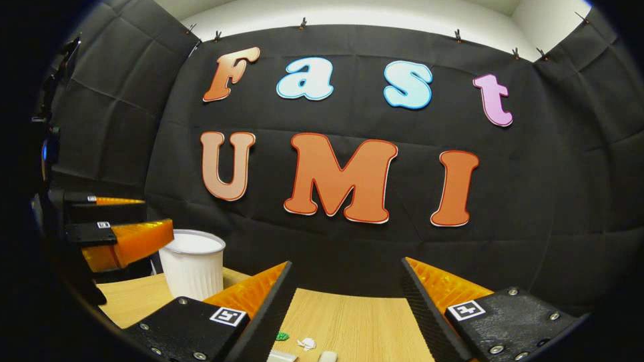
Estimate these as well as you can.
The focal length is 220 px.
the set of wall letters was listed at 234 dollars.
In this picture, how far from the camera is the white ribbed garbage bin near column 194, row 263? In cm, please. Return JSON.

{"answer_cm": 44}

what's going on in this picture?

a gripper with black and orange fingers is over a light wooden table with a white ribbed container on it, in front of black fabric with big colorful letters spelling "fast umi".

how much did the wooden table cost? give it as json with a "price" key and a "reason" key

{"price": null, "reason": "can't tell what the table cost from a photo"}

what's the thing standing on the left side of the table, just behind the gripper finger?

it's a white ribbed container, like a cup or small bin.

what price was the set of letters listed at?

it was listed at 234 dollars.

